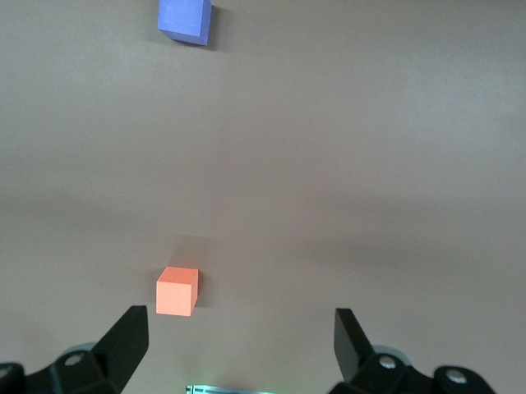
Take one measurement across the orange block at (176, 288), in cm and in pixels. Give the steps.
Real span ≈ 8.3 cm
Opposite edges: (174, 315), (178, 267)
Span in pixels = √((178 - 174)² + (315 - 267)²) = 48 px
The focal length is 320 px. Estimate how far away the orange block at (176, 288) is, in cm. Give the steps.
Distance from the camera = focal length × real span / span in pixels = 320 × 8.3 / 48 = 55.3 cm
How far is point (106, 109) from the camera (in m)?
0.52
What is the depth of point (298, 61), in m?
0.51
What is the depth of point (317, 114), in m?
0.53
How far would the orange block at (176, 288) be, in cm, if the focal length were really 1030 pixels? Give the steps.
Distance from the camera = focal length × real span / span in pixels = 1030 × 8.3 / 48 = 178.1 cm
